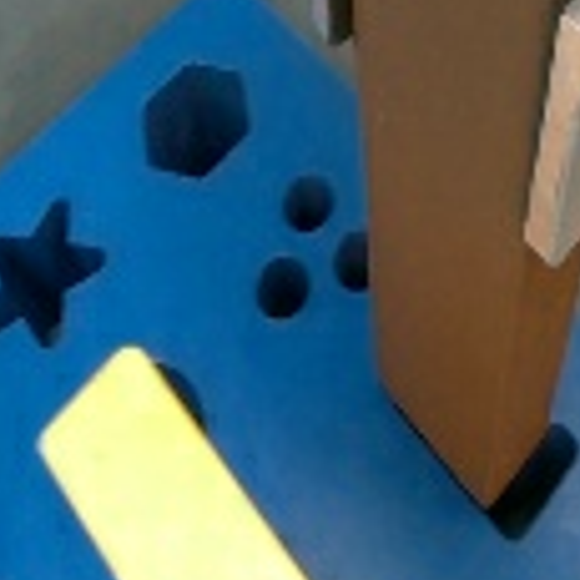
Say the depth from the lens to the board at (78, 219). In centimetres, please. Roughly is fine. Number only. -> 29
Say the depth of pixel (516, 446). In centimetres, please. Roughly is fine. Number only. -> 21
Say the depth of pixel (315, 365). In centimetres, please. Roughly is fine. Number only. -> 25
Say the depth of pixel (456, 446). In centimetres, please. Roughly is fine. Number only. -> 21
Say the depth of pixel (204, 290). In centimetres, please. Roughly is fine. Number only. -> 27
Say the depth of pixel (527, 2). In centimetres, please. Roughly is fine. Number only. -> 11
